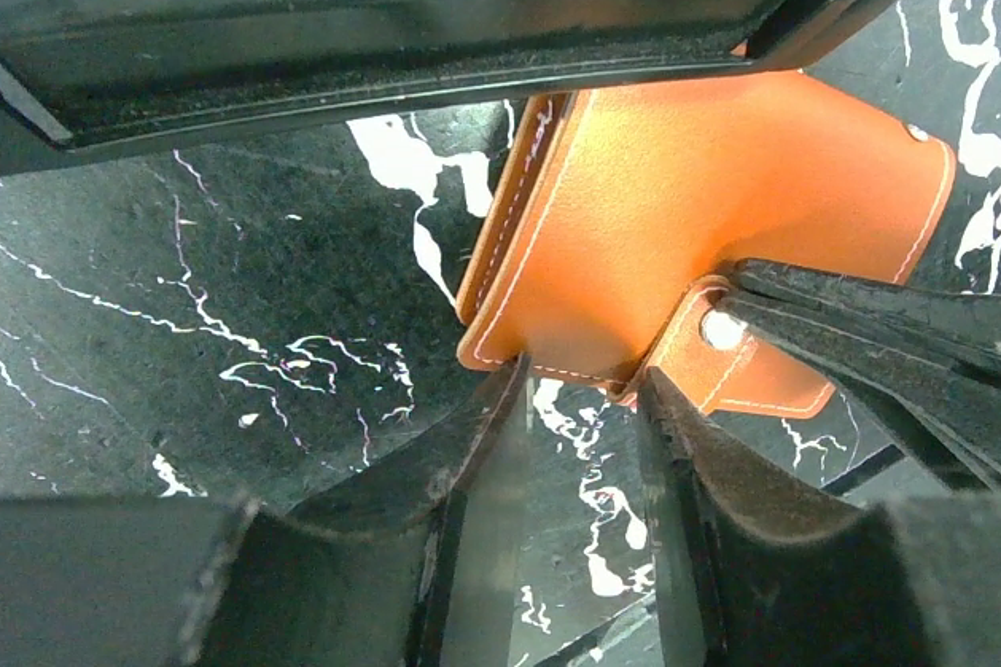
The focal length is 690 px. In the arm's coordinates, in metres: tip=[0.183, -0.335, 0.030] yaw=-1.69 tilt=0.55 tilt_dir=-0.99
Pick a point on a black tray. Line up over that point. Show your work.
Black tray: pixel (408, 46)
Spot straight below the gripper: (577, 371)
Offset right in the picture ≈ -0.033 m
Offset up in the picture ≈ 0.075 m
Picture right, in the arm's axes = (cos(yaw), sin(yaw)) = (cos(-1.69), sin(-1.69)) = (-0.119, -0.993)
Picture up, in the arm's axes = (-sin(yaw), cos(yaw)) = (0.993, -0.119)
Move = offset right × picture right + offset up × picture up = -0.033 × (-0.119, -0.993) + 0.075 × (0.993, -0.119) = (0.078, 0.024) m
Target = tip + move = (0.183, -0.335) + (0.078, 0.024) = (0.261, -0.311) m
Distance to move = √(0.078² + 0.024²) = 0.082 m
Lined up already (within 0.02 m)? 0.082 ≥ 0.02, so no
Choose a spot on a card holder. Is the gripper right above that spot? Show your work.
Card holder: pixel (694, 207)
Spot straight below the gripper: (577, 371)
Offset right in the picture ≈ 0.023 m
Offset up in the picture ≈ 0.036 m
Picture right, in the arm's axes = (cos(yaw), sin(yaw)) = (cos(-1.69), sin(-1.69)) = (-0.119, -0.993)
Picture up, in the arm's axes = (-sin(yaw), cos(yaw)) = (0.993, -0.119)
Move = offset right × picture right + offset up × picture up = 0.023 × (-0.119, -0.993) + 0.036 × (0.993, -0.119) = (0.033, -0.027) m
Target = tip + move = (0.183, -0.335) + (0.033, -0.027) = (0.216, -0.362) m
Distance to move = √(0.033² + (-0.027)²) = 0.043 m
Lined up (within 0.02 m)? 0.043 ≥ 0.02, so no
